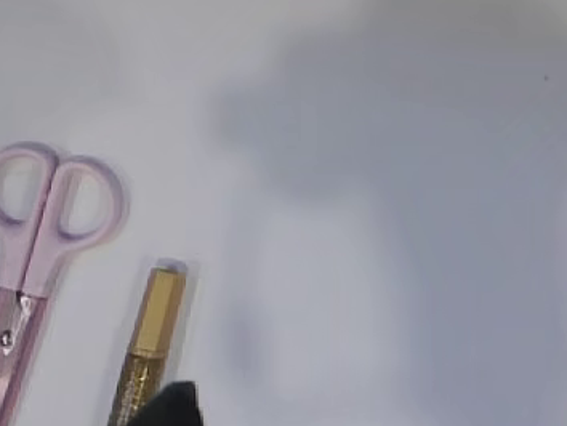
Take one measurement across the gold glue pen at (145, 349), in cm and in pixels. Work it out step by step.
Actual span ≈ 1.5 cm
Endpoints: (128, 345), (169, 356)
Apparent span = √((169 − 128)² + (356 − 345)²) = 42 px
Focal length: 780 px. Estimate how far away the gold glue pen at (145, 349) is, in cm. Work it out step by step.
Distance from the camera = focal length × actual span / apparent span = 780 × 1.5 / 42 = 27.9 cm
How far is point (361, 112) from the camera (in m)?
0.306
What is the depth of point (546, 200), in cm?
30.7
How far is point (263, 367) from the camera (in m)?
0.305
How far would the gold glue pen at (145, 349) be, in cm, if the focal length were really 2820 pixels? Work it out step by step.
Distance from the camera = focal length × actual span / apparent span = 2820 × 1.5 / 42 = 100.7 cm
